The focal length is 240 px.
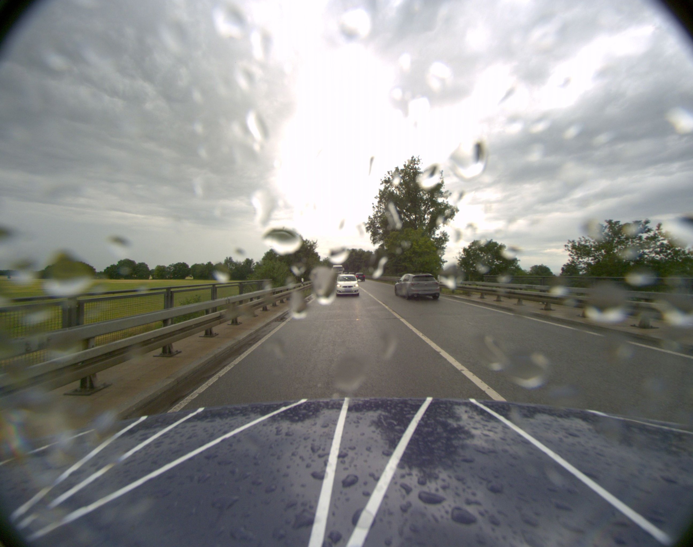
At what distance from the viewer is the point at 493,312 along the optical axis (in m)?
9.75

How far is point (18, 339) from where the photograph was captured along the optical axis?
1832 cm

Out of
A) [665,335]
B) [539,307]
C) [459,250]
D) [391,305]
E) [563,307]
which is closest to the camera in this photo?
[665,335]

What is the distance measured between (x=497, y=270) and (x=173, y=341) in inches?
1992

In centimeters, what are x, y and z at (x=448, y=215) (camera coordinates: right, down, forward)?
(2107, -1268, 5094)

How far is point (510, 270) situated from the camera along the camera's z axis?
44.3 metres

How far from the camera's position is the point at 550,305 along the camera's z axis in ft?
25.9

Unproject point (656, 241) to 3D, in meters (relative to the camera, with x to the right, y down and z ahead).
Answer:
(29.56, -3.30, 23.28)

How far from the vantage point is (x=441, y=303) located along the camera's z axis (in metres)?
12.8

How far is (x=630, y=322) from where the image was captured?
559 centimetres

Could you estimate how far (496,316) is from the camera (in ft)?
29.1

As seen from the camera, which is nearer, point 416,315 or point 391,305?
point 416,315

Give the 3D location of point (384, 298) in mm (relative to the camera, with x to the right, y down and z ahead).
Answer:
(2453, 1489, 16521)

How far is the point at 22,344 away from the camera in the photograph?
17.4m

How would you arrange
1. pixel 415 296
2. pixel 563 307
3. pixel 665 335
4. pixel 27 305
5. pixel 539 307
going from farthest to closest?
pixel 27 305 > pixel 415 296 > pixel 539 307 > pixel 563 307 > pixel 665 335

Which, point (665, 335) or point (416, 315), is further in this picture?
point (416, 315)

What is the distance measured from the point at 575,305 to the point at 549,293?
1.28 metres

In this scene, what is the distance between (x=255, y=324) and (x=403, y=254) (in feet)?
117

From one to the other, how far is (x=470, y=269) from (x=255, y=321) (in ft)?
165

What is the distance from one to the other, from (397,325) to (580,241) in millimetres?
32041

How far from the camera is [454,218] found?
51.8m

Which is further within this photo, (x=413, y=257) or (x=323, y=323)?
(x=413, y=257)

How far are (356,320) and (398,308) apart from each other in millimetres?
3680
